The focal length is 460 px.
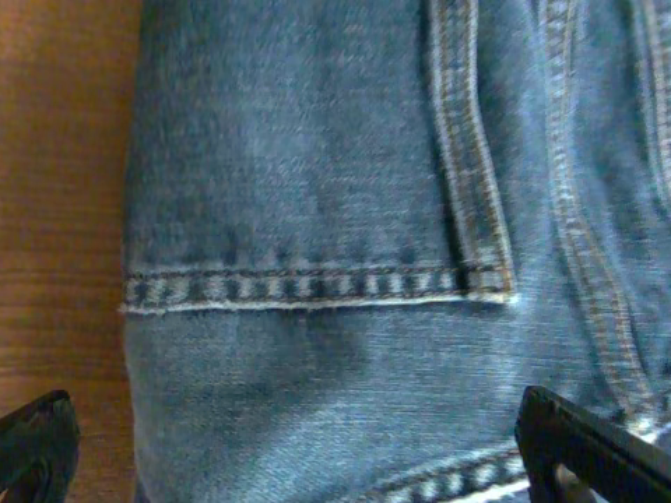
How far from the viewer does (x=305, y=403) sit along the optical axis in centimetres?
11.1

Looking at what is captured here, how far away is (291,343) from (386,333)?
0.086 feet

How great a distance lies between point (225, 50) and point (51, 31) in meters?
0.071

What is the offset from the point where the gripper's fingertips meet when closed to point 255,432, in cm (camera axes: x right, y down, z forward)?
(-1.0, 0.9, 1.0)

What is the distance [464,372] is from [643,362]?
0.057m

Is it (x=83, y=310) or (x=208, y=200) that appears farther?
(x=83, y=310)

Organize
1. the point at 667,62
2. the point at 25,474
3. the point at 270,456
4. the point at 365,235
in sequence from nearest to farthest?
the point at 25,474 < the point at 270,456 < the point at 365,235 < the point at 667,62

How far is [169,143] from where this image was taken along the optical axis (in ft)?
0.373

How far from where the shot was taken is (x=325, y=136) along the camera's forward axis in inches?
4.95

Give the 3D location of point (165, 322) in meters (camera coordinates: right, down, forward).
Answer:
(-0.041, 0.017, 0.105)

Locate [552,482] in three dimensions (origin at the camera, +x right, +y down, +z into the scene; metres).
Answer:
(0.040, 0.043, 0.087)

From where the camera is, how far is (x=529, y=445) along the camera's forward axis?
9.4cm

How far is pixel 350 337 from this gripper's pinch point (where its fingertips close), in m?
0.030

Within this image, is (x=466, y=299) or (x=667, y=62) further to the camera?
(x=667, y=62)

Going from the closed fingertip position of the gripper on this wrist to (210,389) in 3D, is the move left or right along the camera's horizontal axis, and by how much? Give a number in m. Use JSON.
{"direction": "left", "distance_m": 0.021}

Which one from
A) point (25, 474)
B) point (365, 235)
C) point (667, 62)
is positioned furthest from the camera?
point (667, 62)

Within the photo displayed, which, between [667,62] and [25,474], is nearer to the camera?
[25,474]

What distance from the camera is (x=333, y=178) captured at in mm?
126

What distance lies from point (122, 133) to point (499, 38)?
0.405 feet

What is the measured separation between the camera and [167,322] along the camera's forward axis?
0.346ft

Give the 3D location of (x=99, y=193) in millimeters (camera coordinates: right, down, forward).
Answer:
(-77, -19, 142)

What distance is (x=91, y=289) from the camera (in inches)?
5.44

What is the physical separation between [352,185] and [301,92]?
1.14 inches

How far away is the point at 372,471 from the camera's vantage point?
0.372ft

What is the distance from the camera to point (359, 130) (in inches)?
5.03

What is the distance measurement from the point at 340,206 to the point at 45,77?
10.6 centimetres

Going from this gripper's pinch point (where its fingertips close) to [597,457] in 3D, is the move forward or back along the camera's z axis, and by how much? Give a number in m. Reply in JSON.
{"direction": "back", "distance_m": 0.021}
